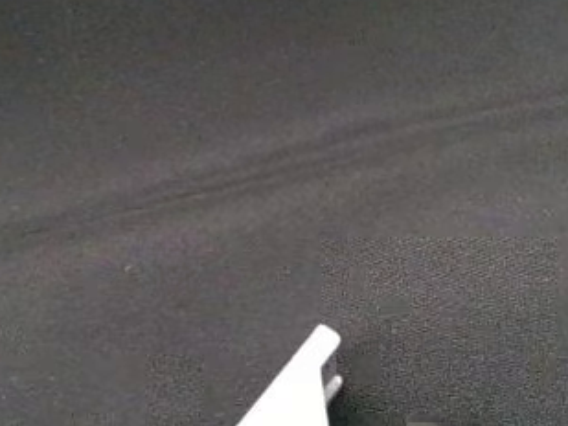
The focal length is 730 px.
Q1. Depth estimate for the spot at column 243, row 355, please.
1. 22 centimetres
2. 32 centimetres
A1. 1.

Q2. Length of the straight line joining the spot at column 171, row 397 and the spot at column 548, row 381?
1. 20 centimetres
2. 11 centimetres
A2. 2.

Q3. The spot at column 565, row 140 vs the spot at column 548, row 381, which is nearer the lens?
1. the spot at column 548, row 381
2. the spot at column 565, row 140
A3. 1.

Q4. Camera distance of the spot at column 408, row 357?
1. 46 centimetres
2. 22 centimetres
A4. 2.

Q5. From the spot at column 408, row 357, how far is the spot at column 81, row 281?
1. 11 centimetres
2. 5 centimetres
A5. 1.

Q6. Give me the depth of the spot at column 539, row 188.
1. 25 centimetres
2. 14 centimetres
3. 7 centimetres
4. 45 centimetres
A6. 1.

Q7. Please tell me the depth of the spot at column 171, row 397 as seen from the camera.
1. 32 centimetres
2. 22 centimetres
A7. 2.

